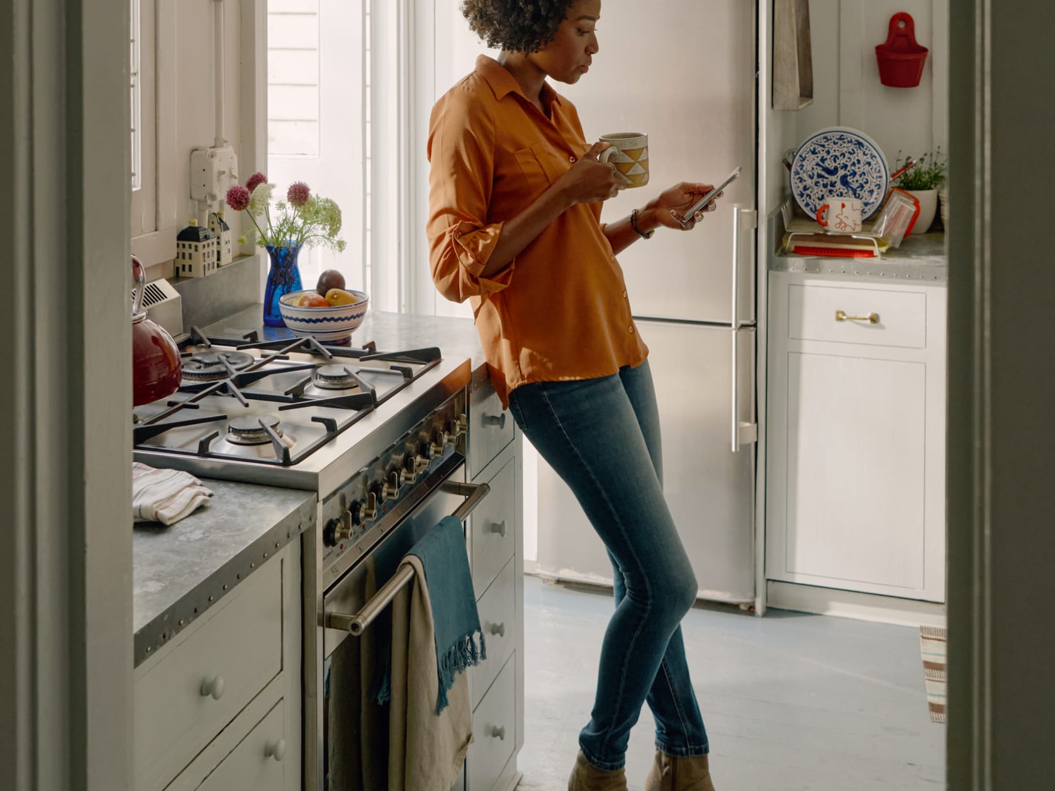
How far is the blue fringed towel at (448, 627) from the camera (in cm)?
227.9
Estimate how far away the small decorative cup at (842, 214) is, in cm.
388.7
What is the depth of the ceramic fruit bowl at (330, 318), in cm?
276.2
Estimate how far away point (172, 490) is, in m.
1.775
